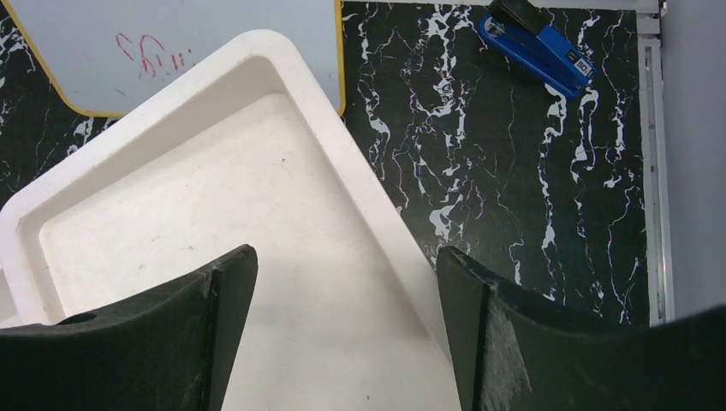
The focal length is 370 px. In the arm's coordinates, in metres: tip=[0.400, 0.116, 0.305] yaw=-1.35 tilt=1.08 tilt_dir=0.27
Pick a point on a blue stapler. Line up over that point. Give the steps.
Blue stapler: pixel (515, 29)
Where the gripper would land: (354, 260)
Error right in the image ≈ 0.172 m
Error up in the image ≈ 0.281 m
Image right, in the arm's axes = (cos(yaw), sin(yaw)) = (cos(-1.35), sin(-1.35)) = (0.219, -0.976)
Image up, in the arm's axes = (-sin(yaw), cos(yaw)) = (0.976, 0.219)
Move = error right × image right + error up × image up = 0.172 × (0.219, -0.976) + 0.281 × (0.976, 0.219) = (0.312, -0.106) m
New position = tip + move = (0.400, 0.116) + (0.312, -0.106) = (0.712, 0.010) m
Length of the move = √(0.312² + (-0.106)²) = 0.330 m
Already lined up (within 0.02 m)? 0.330 ≥ 0.02, so no
